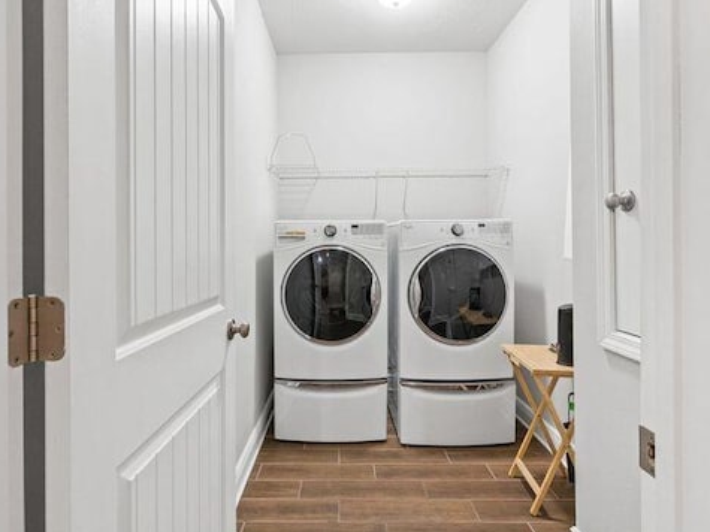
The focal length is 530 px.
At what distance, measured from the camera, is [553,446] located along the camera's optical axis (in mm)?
2658

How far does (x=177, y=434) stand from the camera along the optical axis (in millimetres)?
1092

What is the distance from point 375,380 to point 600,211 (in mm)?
1795

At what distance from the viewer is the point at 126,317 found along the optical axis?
0.87 meters

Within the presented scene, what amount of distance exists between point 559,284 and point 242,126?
182cm

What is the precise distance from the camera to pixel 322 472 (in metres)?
2.64

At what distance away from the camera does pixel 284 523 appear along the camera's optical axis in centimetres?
215

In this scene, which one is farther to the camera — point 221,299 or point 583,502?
point 583,502

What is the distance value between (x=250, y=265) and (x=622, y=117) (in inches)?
72.5

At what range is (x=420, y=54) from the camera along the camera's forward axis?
3.97 meters

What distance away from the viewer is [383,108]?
3.99 meters

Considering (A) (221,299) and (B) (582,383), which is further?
(B) (582,383)

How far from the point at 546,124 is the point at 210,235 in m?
2.27

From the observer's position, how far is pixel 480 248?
3.01 meters

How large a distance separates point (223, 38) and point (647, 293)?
1.24 metres

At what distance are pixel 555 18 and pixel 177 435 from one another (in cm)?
275

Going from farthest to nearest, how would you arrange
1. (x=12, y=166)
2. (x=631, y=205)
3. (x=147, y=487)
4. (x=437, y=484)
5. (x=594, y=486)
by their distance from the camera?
(x=437, y=484), (x=594, y=486), (x=631, y=205), (x=147, y=487), (x=12, y=166)

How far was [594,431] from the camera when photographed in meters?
1.64

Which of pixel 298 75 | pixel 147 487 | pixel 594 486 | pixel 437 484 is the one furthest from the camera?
pixel 298 75

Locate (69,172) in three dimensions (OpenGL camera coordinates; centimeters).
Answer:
(-37, 12, -68)

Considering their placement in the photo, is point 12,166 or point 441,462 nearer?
point 12,166

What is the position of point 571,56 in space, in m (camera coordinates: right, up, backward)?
(0.70, 0.68, -1.73)

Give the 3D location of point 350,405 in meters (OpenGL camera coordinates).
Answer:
(-0.03, -0.78, -3.01)
